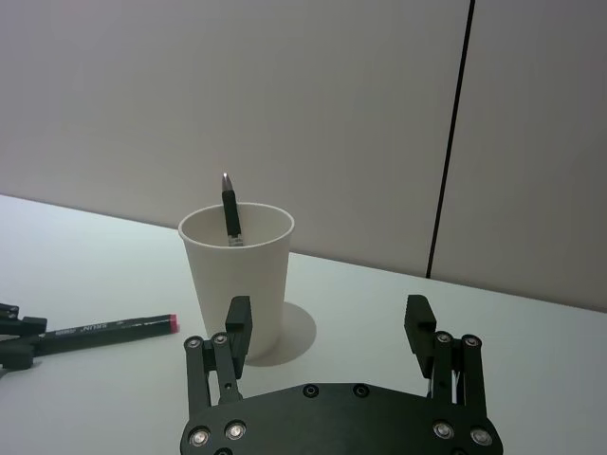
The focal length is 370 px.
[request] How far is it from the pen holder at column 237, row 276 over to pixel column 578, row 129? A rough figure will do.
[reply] ~0.33 meters
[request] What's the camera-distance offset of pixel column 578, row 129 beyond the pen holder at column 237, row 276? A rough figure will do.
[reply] ~0.07 meters
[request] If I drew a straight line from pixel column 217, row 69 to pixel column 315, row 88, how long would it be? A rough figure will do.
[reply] ~0.12 meters
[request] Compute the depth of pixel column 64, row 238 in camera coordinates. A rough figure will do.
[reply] ~0.51 meters
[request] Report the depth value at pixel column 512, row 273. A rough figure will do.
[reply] ~0.41 meters
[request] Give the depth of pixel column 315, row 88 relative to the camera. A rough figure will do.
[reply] ~0.40 meters
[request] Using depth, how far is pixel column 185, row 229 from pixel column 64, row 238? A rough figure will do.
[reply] ~0.33 meters
